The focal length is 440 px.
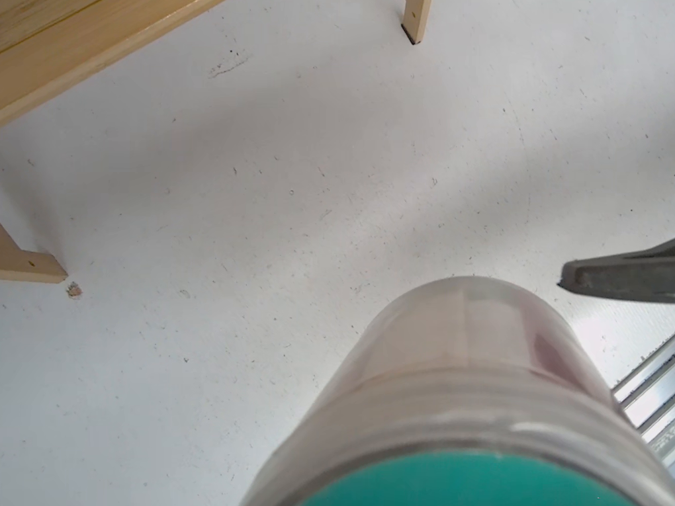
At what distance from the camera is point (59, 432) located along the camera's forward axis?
380mm

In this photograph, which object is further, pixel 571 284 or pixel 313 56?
pixel 313 56

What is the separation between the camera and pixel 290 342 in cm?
38.1

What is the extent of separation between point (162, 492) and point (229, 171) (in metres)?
0.236

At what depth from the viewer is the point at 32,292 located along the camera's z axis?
0.387 m

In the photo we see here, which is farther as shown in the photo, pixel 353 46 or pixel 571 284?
pixel 353 46

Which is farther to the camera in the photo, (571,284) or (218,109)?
(218,109)

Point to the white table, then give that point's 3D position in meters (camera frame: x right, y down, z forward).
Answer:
(250, 176), at (-0.065, -0.057, 0.392)

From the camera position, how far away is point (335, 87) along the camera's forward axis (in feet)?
1.301

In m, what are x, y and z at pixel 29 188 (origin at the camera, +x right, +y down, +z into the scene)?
(-0.217, -0.044, 0.393)

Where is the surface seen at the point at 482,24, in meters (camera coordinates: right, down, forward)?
(0.139, -0.202, 0.401)

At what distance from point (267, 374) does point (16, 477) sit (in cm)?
17.8

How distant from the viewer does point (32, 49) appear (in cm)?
22.2

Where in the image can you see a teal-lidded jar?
(464,450)

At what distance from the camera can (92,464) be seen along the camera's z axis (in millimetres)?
378

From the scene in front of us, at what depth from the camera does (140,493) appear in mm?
376

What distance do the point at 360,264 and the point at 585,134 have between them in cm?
24.9

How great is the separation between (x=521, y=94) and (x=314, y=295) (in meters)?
0.260

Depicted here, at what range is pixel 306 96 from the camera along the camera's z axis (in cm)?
39.6
